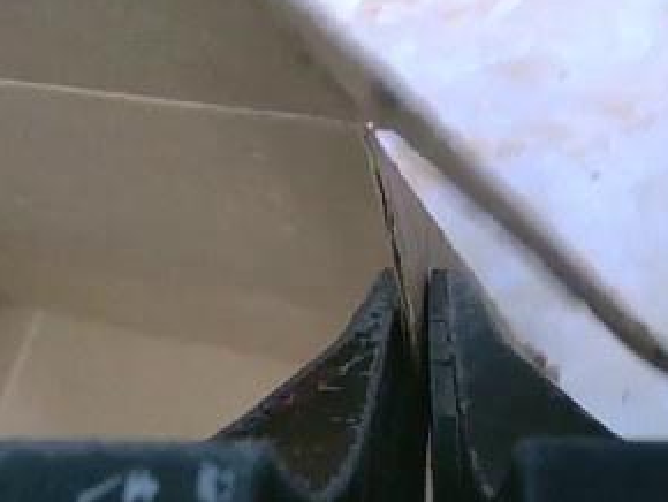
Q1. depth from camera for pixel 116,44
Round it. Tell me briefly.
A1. Judging by eye, pixel 116,44 is 14 centimeters from the camera.

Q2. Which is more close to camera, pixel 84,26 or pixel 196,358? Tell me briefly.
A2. Depth-wise, of pixel 84,26 and pixel 196,358, the nearer is pixel 84,26.

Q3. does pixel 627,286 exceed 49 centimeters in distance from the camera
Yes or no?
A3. no

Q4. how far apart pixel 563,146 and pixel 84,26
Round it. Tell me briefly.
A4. Straight-line distance, pixel 563,146 to pixel 84,26: 27 centimeters.

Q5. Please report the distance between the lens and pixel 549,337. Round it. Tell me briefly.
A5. Judging by eye, pixel 549,337 is 34 centimeters from the camera.

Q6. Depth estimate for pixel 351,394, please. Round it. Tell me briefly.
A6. Pixel 351,394 lies at roughly 10 centimeters from the camera.

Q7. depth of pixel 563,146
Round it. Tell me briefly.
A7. The z-distance from the camera to pixel 563,146 is 37 centimeters.

